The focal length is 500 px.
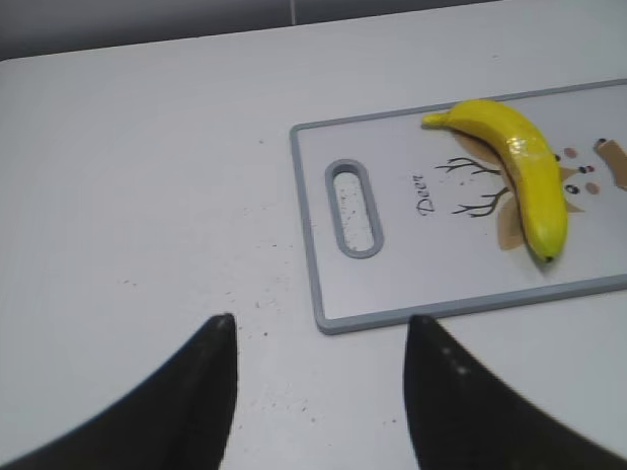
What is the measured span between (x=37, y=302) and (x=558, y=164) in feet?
1.517

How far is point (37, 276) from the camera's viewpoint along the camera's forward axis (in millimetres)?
424

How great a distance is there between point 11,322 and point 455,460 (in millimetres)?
414

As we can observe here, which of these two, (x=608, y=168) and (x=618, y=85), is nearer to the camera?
(x=608, y=168)

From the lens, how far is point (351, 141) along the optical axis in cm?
48.1

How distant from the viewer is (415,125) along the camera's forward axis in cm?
48.7

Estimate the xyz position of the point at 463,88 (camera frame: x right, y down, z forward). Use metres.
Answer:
(0.156, -0.152, 0.515)

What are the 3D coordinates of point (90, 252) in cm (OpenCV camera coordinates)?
(-19.3, 1.5, 43.3)

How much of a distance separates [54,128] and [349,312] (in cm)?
36.9

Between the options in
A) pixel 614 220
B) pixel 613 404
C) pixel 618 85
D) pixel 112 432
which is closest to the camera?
pixel 112 432

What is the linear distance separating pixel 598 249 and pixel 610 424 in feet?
0.446

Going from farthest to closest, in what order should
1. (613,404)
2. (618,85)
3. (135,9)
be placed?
(135,9) > (618,85) > (613,404)

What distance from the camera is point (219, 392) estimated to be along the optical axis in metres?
0.102

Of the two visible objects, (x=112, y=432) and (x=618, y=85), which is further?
(x=618, y=85)

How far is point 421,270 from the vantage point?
400 millimetres

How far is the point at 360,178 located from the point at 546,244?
16.4 centimetres

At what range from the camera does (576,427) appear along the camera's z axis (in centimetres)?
33.7

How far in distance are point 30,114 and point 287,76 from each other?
0.277 meters

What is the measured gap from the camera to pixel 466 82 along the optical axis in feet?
1.705

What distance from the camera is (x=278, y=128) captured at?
50.1 centimetres

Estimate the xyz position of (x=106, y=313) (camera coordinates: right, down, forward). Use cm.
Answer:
(-16.5, 6.3, 40.1)

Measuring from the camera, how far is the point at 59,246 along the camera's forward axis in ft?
1.438

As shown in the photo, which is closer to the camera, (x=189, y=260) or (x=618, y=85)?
(x=189, y=260)
